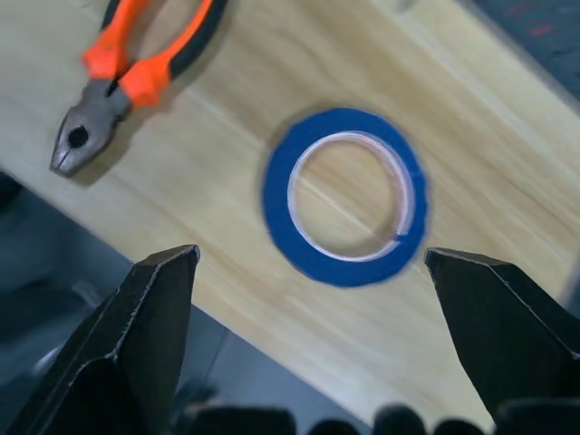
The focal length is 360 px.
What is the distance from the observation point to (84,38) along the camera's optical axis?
180 mm

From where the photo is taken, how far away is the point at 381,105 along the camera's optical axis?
224 millimetres

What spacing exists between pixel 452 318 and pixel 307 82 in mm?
165

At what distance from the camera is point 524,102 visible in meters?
0.25

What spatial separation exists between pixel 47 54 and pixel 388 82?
0.19m

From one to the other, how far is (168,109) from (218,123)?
0.03 metres

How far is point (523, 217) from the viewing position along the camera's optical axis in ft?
0.82

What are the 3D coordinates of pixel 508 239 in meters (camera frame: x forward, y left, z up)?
(0.245, -0.154, -0.015)

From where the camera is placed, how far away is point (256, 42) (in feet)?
0.68

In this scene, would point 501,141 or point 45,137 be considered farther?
point 501,141

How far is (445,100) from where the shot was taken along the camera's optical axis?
0.23m

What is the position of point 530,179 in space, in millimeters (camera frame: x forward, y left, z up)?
(250, -173, 27)

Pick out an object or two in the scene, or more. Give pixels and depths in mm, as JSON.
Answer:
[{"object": "tape", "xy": [276, 204], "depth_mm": 203}, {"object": "pliers", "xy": [127, 73], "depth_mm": 178}]

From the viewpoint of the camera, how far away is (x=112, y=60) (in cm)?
17.3

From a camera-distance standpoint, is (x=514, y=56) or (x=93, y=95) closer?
(x=93, y=95)

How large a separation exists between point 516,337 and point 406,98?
0.621ft

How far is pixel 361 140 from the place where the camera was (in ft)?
0.73

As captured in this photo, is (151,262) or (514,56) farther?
(514,56)
